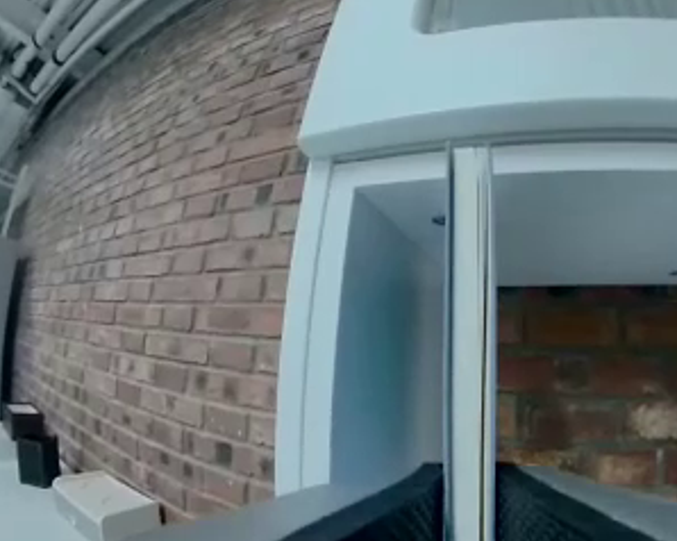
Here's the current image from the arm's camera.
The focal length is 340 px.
Input: Check the photo: how much farther is the point at 346,312 than the point at 557,98?
Output: approx. 52 mm
Input: I want to know how far the point at 571,426 is from the camera.
Output: approx. 311 mm
Input: How much distance separates the camera from the book seen at 469,403?
Output: approx. 95 mm
Input: Guess how far the point at 480,442 is from the lens.
Output: approx. 91 mm
Input: What is the distance between the camera and the point at 255,255?
Output: approx. 647 mm
Input: Estimate the camera's range to the point at 671,321.
Output: approx. 270 mm
Input: Give me the range from the camera to the point at 248,278.
Output: approx. 642 mm
Input: Now find how far the book seen at 469,403 is from the point at 480,442.
Output: approx. 13 mm
